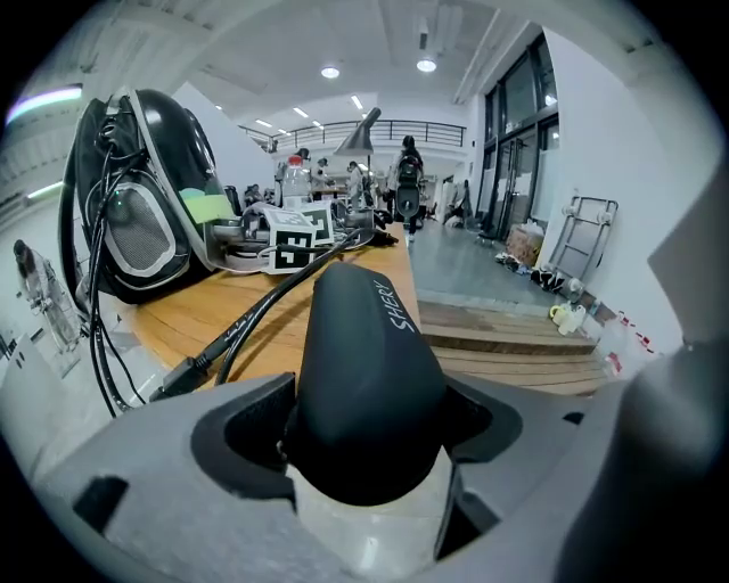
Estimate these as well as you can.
* **the tabletop at pixel 210,314 vs the case at pixel 366,341 closest:** the case
* **the point at 334,303 distance from lens:** 11.8 cm
* **range the tabletop at pixel 210,314 to the point at 457,216:** 553.1 cm
* **nearest pick (the point at 498,232, the point at 412,419):** the point at 412,419
* **the point at 457,216 depth (from camera):** 437.7 cm
